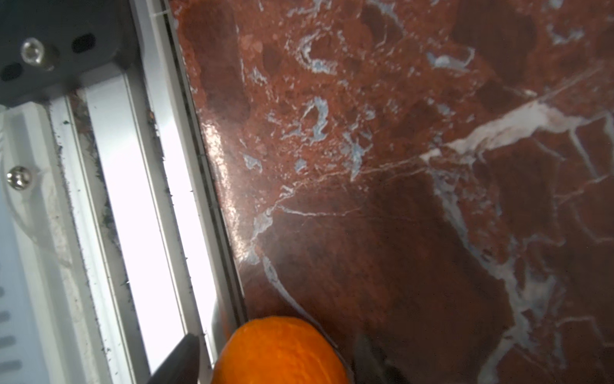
Q1. Estimate depth: the surface at (543, 186). A rough figure will do. Tell me briefly.
A1. The surface at (543, 186) sits 0.11 metres from the camera.

Q2. depth from camera for the orange
A rough figure will do. Tell me briefly.
A2. The depth of the orange is 0.07 metres.

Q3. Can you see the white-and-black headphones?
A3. nope

